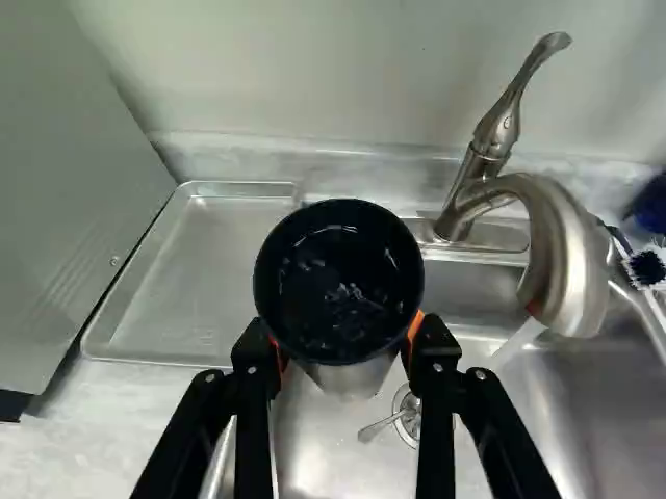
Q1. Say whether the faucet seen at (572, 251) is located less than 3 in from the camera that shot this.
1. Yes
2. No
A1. 2

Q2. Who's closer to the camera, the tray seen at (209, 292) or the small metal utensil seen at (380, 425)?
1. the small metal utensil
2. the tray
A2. 2

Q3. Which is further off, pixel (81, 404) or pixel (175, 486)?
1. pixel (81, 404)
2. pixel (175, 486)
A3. 1

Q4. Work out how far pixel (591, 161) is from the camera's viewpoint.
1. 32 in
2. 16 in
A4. 2

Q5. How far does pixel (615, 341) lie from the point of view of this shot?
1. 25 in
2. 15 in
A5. 2

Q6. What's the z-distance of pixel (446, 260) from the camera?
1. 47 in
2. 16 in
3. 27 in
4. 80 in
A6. 2

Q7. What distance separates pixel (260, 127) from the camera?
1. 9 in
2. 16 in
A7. 2

